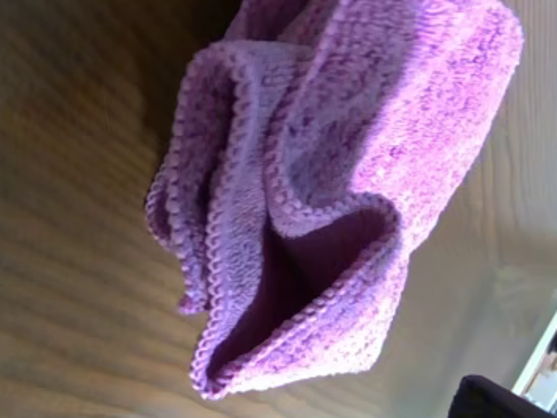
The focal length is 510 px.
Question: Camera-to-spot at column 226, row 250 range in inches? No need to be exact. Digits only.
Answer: 4

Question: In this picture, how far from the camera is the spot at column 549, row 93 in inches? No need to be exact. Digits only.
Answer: 16

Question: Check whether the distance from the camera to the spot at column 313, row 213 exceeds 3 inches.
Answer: yes

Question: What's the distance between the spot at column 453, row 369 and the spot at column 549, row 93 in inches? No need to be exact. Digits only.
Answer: 12

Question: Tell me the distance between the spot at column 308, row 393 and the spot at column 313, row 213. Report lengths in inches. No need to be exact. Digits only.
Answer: 8

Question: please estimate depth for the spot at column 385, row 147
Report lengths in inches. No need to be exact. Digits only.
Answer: 6

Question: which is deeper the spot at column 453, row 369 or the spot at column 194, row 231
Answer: spot at column 453, row 369

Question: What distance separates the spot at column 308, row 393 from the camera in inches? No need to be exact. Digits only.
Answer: 11

